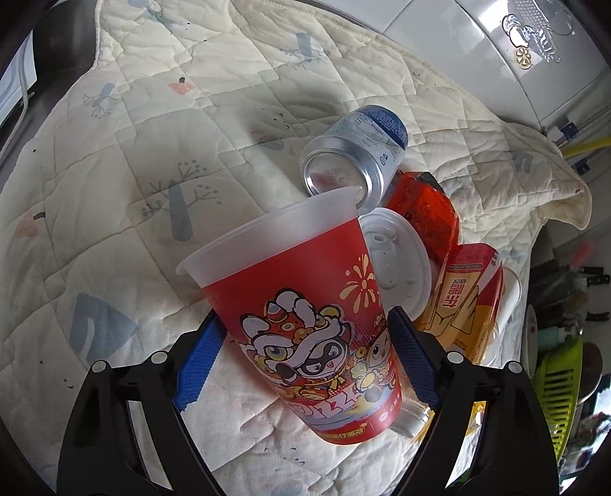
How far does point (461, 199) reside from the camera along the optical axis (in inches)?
10.97

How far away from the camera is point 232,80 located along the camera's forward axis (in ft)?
0.613

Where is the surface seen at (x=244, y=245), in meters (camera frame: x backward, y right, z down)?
(-0.072, -0.020, 0.000)

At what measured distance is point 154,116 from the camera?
0.143 metres

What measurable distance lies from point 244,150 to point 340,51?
0.150 metres

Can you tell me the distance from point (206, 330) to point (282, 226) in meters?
0.056

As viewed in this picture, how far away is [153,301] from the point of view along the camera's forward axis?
0.357 feet

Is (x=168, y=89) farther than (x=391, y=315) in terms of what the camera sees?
Yes

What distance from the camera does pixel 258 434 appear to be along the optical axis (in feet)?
0.347

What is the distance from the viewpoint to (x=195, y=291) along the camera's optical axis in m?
0.123

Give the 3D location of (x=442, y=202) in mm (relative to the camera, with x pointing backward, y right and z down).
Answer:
(-226, 149, -48)

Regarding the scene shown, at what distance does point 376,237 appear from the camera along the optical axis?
0.199 metres

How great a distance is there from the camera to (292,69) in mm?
197

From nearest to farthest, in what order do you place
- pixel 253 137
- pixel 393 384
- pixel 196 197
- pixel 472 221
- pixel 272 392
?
pixel 393 384 → pixel 272 392 → pixel 196 197 → pixel 253 137 → pixel 472 221

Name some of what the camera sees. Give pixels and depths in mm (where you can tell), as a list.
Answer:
- white lid (397,260): 200 mm
- red plastic cup (306,317): 78 mm
- orange-labelled bottle (414,417)
- red wrapper (424,214): 219 mm

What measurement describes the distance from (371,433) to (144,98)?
11.70 inches

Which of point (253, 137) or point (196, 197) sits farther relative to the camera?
point (253, 137)

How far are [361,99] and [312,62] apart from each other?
73 mm
